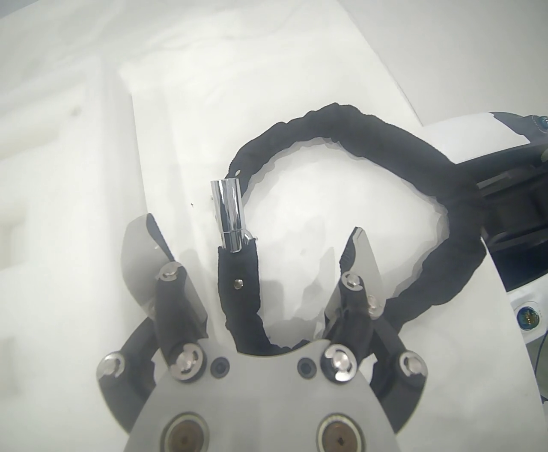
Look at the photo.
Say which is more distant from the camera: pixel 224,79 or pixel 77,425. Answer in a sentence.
My answer is pixel 224,79.
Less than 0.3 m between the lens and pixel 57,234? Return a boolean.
True
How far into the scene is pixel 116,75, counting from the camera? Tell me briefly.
Roughly 0.212 m from the viewpoint.
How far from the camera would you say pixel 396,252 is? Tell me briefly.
About 0.165 m.
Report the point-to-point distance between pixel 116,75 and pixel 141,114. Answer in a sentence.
I get 0.070 m.
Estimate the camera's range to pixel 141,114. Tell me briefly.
Roughly 0.198 m.
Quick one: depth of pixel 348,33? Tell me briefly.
0.225 m or so.
